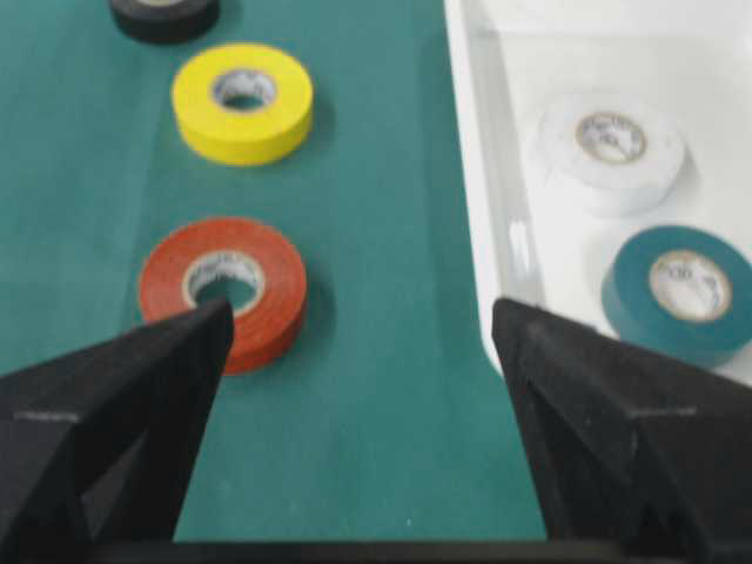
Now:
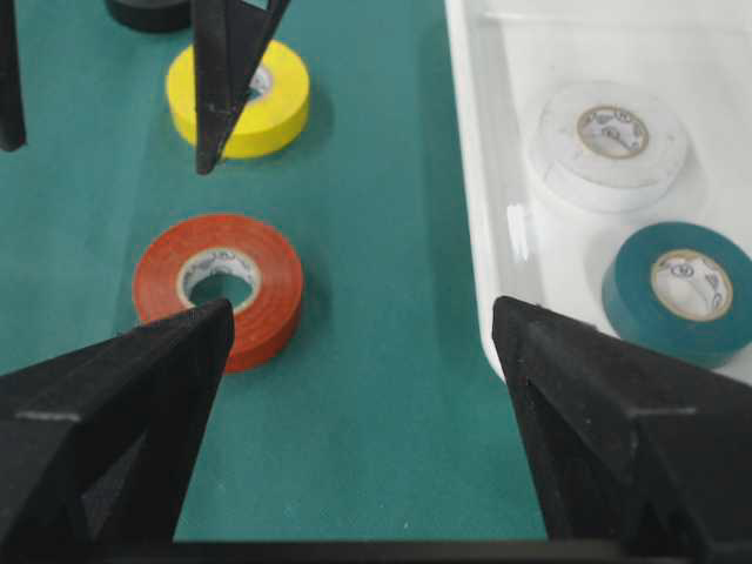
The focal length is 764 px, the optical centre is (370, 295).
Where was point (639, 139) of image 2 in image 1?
[637, 145]
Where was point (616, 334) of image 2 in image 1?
[615, 334]
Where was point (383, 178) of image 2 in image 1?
[385, 183]
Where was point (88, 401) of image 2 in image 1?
on the gripper
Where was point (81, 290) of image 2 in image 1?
[87, 293]
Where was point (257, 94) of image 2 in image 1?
[261, 103]
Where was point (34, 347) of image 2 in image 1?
[41, 348]
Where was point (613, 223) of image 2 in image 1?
[613, 227]
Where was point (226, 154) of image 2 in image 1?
[230, 161]
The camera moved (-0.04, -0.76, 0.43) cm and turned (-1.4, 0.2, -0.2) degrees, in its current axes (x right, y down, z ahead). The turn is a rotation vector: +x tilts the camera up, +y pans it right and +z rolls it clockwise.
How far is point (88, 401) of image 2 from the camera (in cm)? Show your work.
In image 1: it moves with the camera, so can't triangulate
Depth by eye ≈ 9.6 cm
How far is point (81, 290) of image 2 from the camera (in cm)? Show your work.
In image 1: (87, 293)
Lens distortion: small
With the camera's turn undone = (87, 293) rotated by (1.4, -0.2, 0.2) degrees = (84, 273)
Shift in y = 273 − 290 = -17 px
Pixels from centre = 273 − 295 = -22 px
Depth = (focal length × move down − pixels from centre × move ahead) / shift = (764 × (-0.76) − (-22) × 0.43) / (-17) = (-580.64 − (-9.46)) / (-17) = -571.18 / (-17) = 33.6 cm
